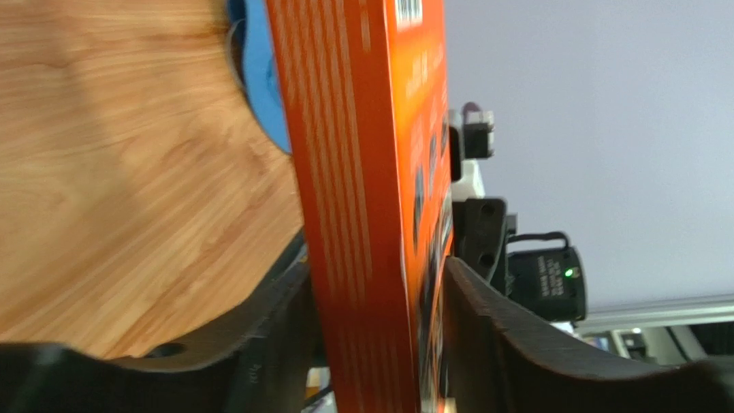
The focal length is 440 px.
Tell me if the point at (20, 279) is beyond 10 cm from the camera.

yes

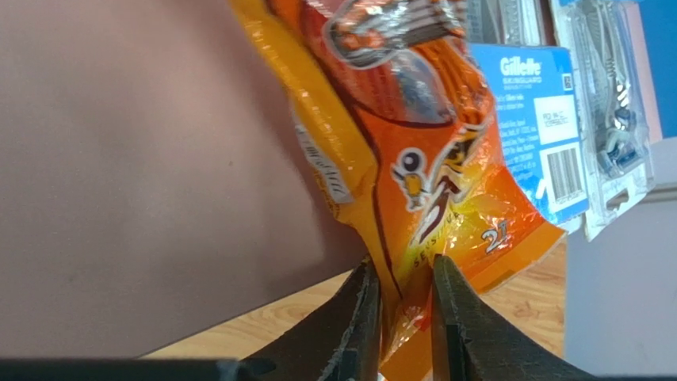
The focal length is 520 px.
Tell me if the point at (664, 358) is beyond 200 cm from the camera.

no

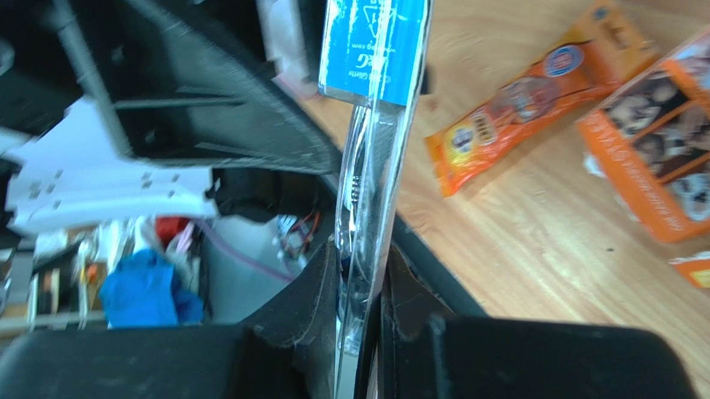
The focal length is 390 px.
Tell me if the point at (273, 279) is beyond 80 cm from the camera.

no

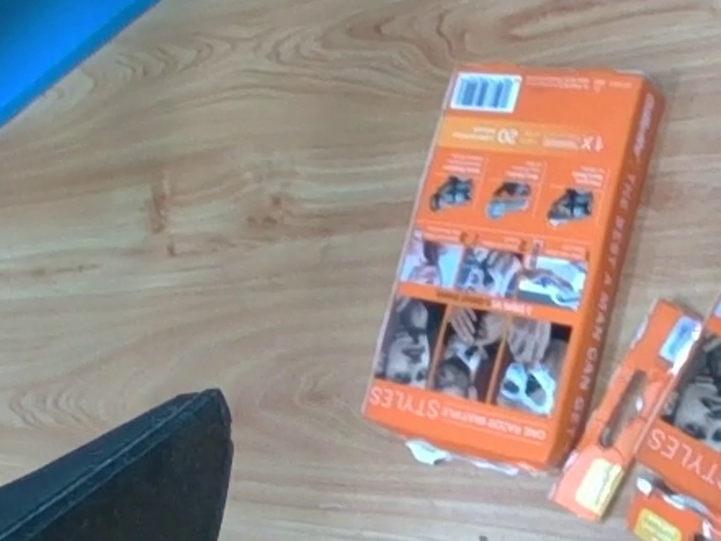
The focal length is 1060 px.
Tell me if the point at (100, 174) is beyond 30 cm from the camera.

yes

